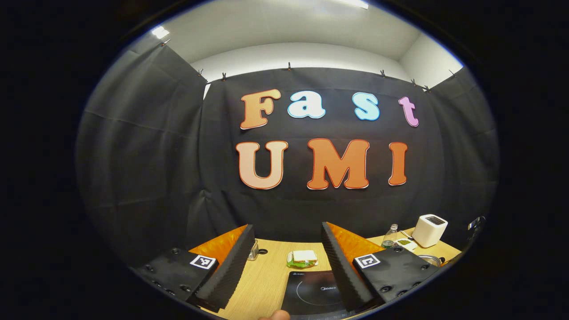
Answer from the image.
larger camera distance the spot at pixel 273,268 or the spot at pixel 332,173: The spot at pixel 332,173.
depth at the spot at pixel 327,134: 30 inches.
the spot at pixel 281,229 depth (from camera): 29 inches.
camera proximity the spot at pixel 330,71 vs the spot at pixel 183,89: The spot at pixel 183,89.
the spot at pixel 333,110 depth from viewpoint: 31 inches.
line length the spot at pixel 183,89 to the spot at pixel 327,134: 39 inches.
